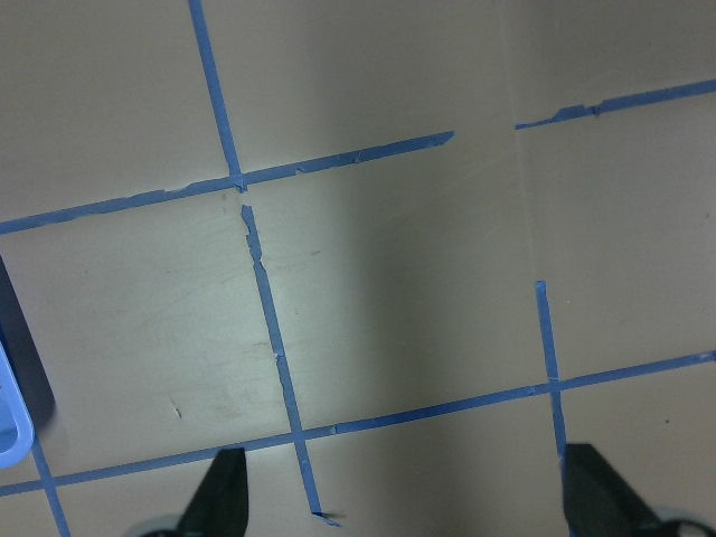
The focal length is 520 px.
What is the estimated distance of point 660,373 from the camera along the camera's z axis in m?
0.481

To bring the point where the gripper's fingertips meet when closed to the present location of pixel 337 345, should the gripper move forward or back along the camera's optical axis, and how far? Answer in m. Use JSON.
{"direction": "forward", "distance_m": 0.308}

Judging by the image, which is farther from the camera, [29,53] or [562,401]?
[562,401]

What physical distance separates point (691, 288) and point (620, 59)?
0.212 metres

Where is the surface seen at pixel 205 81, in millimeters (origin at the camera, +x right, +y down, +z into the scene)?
(-129, -153, 423)

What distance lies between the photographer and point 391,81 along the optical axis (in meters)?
0.426

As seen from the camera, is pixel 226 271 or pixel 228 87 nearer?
pixel 228 87

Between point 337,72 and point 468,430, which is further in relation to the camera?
point 468,430

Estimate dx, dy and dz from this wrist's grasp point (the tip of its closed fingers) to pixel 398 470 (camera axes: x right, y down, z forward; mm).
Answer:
(22, 135, 333)

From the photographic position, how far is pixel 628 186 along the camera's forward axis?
44.7 cm

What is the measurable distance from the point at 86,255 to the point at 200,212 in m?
0.107

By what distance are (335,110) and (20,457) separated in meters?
0.404

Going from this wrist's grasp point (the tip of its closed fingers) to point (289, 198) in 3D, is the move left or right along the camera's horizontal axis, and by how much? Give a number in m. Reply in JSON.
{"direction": "left", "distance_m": 0.075}

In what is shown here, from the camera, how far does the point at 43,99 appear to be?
42.3 cm

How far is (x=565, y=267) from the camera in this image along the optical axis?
460 millimetres

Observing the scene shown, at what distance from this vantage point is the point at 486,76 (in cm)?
42.7

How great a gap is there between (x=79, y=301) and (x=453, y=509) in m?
0.398

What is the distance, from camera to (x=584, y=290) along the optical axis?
18.26 inches

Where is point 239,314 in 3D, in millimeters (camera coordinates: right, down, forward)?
(-109, 42, 461)

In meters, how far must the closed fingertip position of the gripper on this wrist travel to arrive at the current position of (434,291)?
0.307

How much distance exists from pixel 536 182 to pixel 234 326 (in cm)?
29.3

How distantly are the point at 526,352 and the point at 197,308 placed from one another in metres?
0.300

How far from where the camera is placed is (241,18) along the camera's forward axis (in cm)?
41.5

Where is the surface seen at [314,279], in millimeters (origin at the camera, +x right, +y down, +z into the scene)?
(-42, 10, 456)

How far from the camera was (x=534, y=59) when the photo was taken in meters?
0.426
